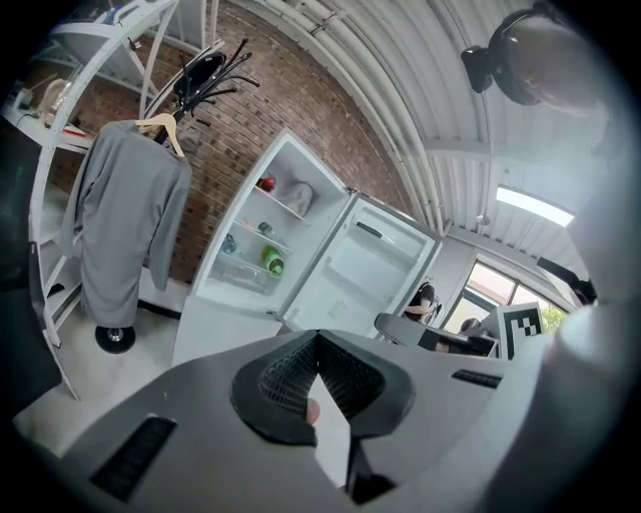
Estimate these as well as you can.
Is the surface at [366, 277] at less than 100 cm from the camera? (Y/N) Y
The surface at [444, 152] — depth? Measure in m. About 1.12 m
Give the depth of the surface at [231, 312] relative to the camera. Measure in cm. About 64 cm
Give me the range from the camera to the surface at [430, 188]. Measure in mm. About 1579 mm
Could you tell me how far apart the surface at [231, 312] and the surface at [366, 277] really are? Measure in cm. About 65 cm
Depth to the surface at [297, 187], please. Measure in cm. About 88 cm
